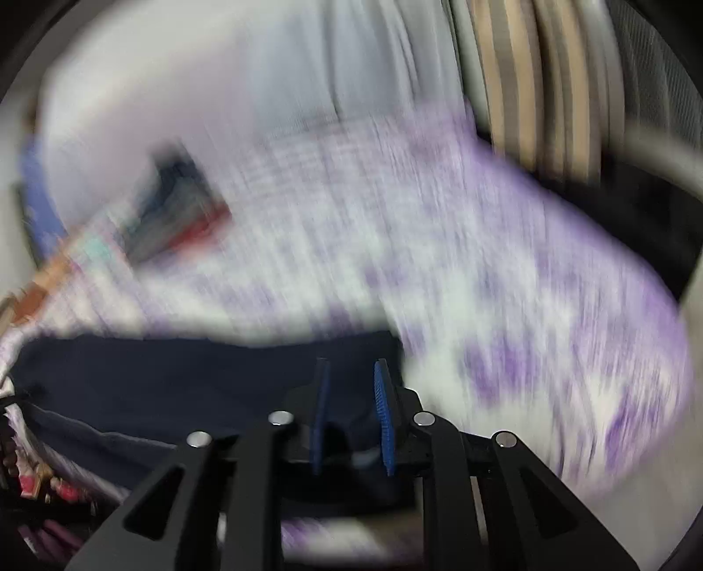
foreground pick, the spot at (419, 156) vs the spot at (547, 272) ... the spot at (547, 272)
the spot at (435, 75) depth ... 653 mm
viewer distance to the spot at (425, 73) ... 648 mm
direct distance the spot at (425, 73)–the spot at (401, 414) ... 1005 mm
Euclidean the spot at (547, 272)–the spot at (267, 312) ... 317 mm
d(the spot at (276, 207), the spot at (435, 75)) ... 727 mm
